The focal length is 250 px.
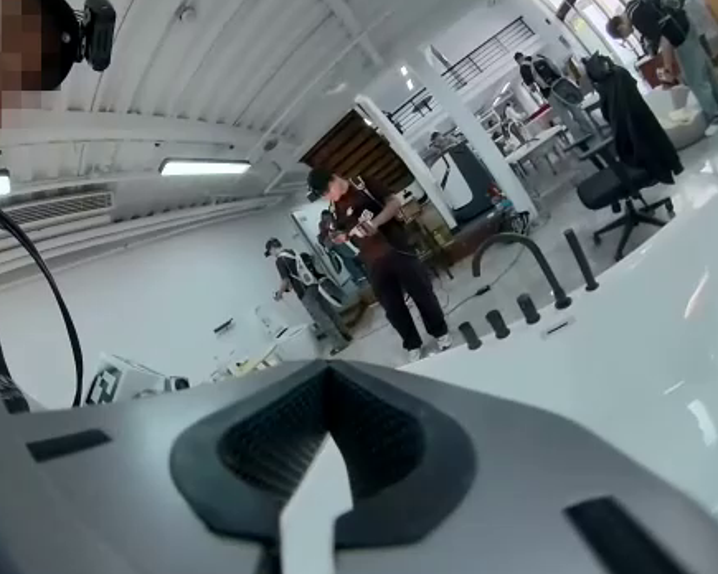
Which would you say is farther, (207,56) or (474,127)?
(474,127)

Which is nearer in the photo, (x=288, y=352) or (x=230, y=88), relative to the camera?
(x=230, y=88)

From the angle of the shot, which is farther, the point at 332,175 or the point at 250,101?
the point at 250,101

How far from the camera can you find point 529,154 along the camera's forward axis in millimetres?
2239

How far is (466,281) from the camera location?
254.6cm

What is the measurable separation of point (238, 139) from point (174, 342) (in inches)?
93.86

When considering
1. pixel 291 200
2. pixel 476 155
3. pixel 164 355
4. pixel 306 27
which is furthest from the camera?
pixel 291 200

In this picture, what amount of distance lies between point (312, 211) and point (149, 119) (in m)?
3.251

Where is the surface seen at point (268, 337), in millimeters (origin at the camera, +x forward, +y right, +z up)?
(3418, -1264, -742)

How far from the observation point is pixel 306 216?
439.6 cm

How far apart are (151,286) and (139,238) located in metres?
0.604

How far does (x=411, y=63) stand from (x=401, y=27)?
1.541 ft

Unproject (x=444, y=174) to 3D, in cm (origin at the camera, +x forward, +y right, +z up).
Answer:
(315.4, 121.8, 151.2)

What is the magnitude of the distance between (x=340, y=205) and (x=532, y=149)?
226.7 cm

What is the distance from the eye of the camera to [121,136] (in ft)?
3.651

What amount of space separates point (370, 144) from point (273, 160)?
1.655m

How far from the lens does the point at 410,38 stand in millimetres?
2143

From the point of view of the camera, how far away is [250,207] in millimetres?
3610

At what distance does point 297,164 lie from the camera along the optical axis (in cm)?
363.5

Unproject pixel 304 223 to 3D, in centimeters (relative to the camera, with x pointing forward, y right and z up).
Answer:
(439.7, -99.6, 115.7)

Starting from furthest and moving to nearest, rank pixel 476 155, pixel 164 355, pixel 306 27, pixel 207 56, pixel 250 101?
pixel 476 155 → pixel 164 355 → pixel 250 101 → pixel 306 27 → pixel 207 56

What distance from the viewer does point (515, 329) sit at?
28.21 inches

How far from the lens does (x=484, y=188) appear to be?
2.967m
